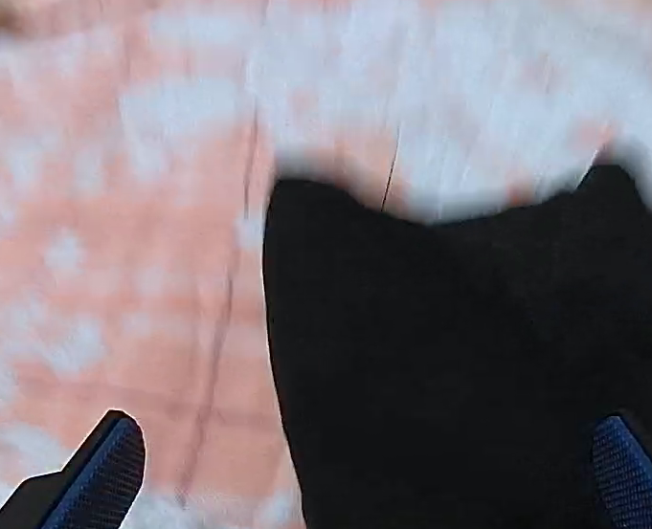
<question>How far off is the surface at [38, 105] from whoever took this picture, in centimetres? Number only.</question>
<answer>27.8</answer>
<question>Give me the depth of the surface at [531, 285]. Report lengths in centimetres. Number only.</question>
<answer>19.6</answer>
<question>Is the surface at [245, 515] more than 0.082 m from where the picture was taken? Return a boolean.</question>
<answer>True</answer>
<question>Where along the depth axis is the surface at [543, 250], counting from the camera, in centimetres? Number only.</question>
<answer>20.5</answer>
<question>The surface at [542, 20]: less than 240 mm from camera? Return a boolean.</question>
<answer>False</answer>
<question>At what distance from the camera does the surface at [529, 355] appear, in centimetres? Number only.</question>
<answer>19.2</answer>
